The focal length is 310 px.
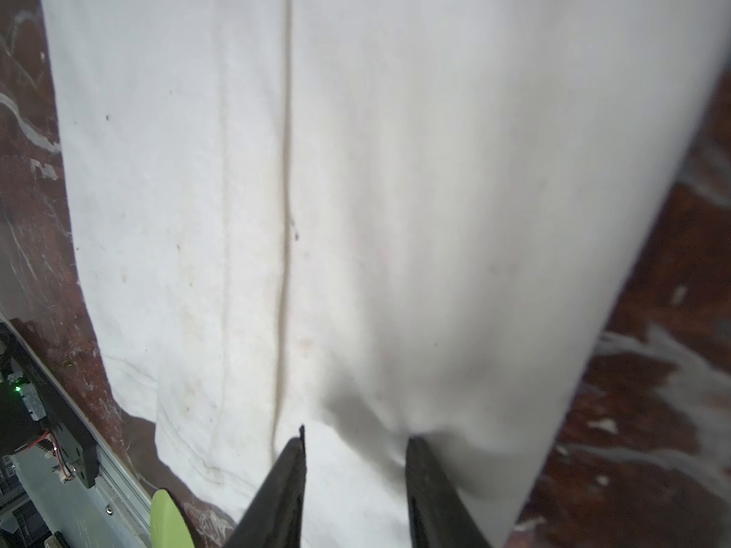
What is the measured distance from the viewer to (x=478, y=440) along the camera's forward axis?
8.4 centimetres

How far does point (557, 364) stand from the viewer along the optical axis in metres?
0.070

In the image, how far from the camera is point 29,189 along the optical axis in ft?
0.618

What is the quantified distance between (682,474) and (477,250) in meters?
0.058

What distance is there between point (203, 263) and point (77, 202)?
11.4 cm

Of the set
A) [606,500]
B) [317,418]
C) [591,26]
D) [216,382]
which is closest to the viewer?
[591,26]

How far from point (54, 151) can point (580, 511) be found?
0.258 metres

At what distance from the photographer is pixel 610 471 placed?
0.233ft

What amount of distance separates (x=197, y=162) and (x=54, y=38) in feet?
0.344

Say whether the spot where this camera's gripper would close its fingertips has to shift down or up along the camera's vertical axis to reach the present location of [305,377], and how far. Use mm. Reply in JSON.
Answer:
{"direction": "up", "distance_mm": 18}

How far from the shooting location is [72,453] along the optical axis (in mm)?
281

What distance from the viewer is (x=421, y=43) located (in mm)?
61

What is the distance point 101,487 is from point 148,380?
0.237 meters

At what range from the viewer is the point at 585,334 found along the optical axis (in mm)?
66

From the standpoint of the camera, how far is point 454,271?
73 millimetres

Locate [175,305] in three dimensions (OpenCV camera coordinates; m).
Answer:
(-0.082, 0.013, 0.129)

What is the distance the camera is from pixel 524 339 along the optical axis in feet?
0.235

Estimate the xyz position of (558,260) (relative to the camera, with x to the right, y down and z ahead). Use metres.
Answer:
(0.039, -0.003, 0.064)

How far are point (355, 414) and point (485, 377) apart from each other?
0.042 meters

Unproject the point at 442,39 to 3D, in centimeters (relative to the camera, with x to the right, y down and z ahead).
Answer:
(1.5, -4.2, 6.0)

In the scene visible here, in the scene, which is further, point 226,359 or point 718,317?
point 226,359

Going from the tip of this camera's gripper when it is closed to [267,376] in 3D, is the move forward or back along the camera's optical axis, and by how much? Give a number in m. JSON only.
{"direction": "forward", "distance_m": 0.018}

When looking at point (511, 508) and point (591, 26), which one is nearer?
point (591, 26)

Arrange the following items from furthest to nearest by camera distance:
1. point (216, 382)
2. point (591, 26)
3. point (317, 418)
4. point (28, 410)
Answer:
point (28, 410) → point (216, 382) → point (317, 418) → point (591, 26)

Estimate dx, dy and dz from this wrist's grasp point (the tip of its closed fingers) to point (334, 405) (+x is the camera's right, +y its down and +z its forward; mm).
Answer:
(-5, -11, 7)

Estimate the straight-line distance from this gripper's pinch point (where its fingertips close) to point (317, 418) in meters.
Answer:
0.019

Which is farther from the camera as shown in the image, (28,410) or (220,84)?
(28,410)
